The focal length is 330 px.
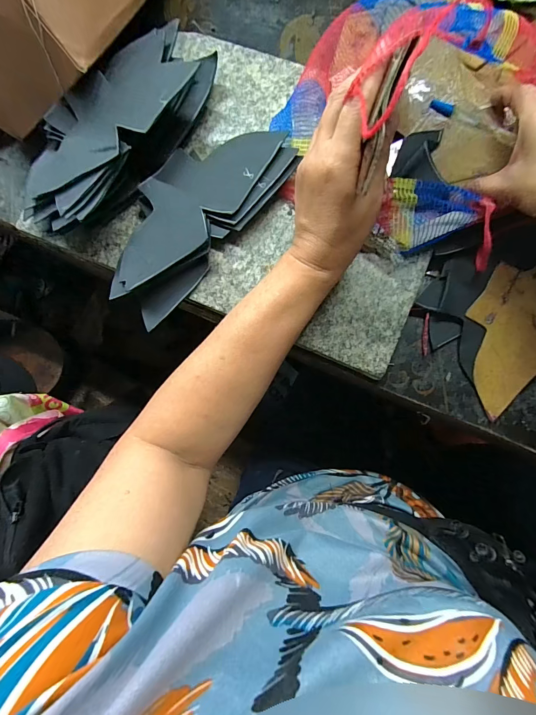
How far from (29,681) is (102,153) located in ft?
1.166

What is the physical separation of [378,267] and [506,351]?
14.1cm

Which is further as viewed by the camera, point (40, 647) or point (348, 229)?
point (348, 229)

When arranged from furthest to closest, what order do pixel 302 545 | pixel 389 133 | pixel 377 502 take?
pixel 377 502 > pixel 302 545 > pixel 389 133

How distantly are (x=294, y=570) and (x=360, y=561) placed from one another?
63mm

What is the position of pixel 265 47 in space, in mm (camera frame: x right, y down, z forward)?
(-2, -350, 377)

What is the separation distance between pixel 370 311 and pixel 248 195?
0.158 metres

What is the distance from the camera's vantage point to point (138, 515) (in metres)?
0.215

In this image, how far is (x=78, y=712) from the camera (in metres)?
0.130

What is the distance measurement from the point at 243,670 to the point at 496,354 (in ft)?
1.018

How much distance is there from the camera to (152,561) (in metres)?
0.202

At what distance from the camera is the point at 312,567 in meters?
0.254

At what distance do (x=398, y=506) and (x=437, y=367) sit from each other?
173 mm

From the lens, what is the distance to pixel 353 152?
0.731 feet

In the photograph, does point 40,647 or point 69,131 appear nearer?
point 40,647

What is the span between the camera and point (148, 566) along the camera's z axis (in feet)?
0.650

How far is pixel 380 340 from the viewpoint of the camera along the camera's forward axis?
0.310 metres

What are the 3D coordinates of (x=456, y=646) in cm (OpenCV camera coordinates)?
(11.2, 17.1, 19.8)

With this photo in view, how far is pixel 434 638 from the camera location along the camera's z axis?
0.664 ft

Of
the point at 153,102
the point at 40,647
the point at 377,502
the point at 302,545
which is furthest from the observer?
the point at 377,502

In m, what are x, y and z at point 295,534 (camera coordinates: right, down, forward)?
(0.022, 0.142, 0.268)

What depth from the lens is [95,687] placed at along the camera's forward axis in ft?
0.452
